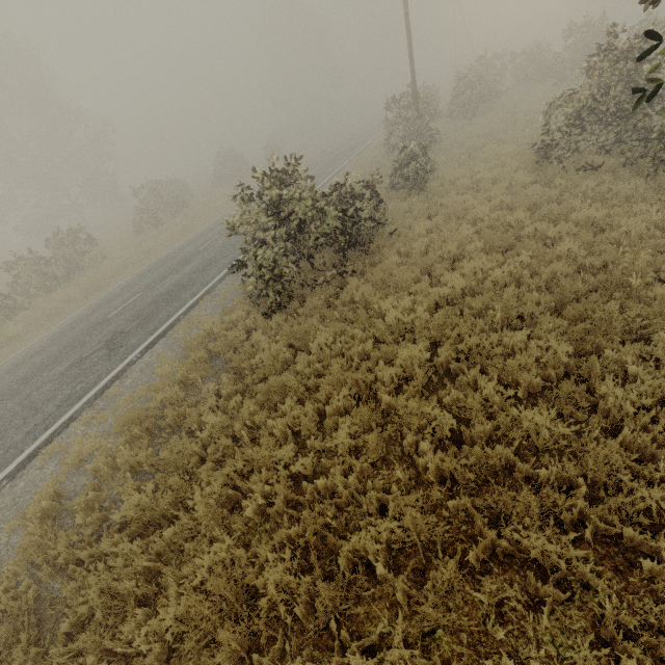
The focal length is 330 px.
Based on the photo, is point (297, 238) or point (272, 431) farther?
point (297, 238)

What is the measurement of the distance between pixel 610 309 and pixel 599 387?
4.86 feet

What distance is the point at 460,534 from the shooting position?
3.95 metres

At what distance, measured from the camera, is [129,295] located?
14125mm

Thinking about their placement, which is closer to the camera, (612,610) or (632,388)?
(612,610)

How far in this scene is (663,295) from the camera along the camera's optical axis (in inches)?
220

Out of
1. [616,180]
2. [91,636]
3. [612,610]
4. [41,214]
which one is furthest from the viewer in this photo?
[41,214]

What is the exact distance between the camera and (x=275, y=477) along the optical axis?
196 inches

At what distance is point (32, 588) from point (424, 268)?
9556 millimetres

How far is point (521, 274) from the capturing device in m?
7.25

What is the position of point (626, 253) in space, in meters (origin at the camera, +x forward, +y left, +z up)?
(6.66, -5.88, 1.59)

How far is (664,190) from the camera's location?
8.22 metres

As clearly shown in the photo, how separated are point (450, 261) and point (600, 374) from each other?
4853 mm

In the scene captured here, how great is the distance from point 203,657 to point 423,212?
12544 mm

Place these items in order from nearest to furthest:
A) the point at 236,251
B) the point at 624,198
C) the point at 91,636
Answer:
the point at 91,636 → the point at 624,198 → the point at 236,251

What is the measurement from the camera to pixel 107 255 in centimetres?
2305

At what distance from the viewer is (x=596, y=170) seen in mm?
9977

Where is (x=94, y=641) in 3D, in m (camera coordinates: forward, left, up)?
(4.12, 2.95, -3.83)

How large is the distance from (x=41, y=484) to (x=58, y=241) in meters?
19.7

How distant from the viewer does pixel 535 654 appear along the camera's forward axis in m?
2.88

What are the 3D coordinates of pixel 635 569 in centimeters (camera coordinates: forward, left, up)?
(327, -298, -233)

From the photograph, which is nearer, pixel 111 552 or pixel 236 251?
pixel 111 552
